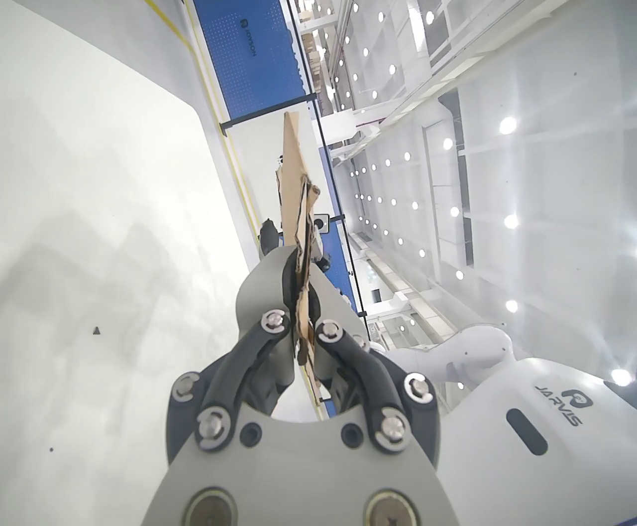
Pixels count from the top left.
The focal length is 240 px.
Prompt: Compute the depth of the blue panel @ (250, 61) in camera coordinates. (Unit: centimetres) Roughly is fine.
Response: The depth is 255 centimetres.

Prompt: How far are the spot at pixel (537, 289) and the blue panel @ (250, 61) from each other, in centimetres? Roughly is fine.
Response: Looks like 526 centimetres.

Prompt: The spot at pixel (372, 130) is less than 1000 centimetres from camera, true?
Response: yes

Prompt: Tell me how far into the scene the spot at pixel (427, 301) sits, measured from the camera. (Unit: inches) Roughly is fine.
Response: Estimated at 236 inches.

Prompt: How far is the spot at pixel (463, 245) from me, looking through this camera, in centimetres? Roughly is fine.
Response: Close to 495 centimetres.

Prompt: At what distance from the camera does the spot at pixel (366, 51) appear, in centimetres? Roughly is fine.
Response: Maybe 548 centimetres.

